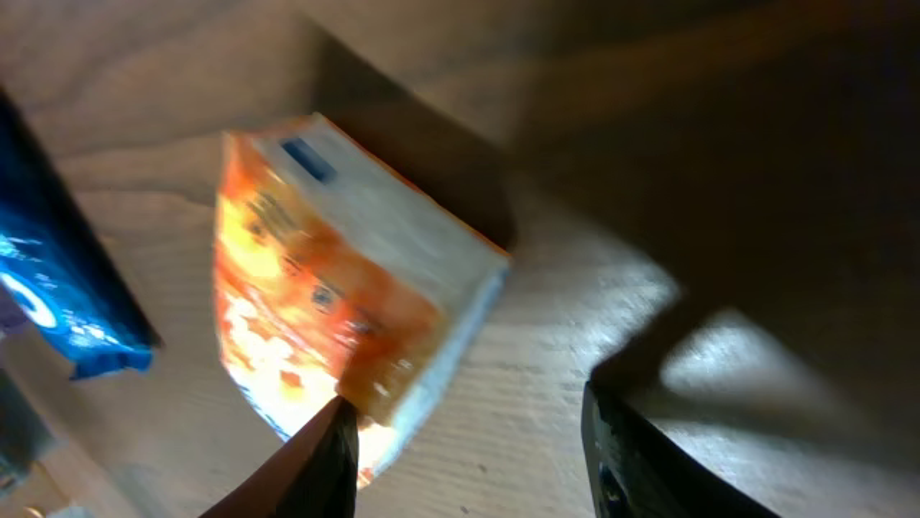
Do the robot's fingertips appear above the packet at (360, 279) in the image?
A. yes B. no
B. no
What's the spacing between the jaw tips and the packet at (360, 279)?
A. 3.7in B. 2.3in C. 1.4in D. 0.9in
C. 1.4in
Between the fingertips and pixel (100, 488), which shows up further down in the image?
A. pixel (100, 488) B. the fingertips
A. pixel (100, 488)
